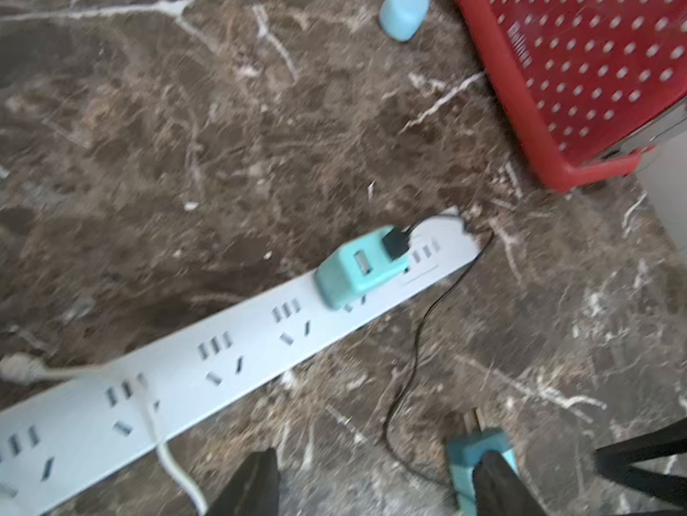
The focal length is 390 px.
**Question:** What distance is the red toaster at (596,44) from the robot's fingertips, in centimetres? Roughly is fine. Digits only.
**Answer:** 38

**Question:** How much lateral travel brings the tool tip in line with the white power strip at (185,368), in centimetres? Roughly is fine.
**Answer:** 9 left

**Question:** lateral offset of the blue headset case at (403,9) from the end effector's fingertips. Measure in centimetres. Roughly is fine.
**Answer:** 3 right

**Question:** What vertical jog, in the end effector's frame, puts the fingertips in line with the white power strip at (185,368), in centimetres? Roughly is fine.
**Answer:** 5 down

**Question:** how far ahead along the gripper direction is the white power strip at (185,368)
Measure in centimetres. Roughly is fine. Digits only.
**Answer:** 9

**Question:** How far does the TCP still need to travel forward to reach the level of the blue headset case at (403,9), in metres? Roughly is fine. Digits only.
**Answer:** 0.37

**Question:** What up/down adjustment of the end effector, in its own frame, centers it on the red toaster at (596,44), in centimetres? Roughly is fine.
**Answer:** 9 up

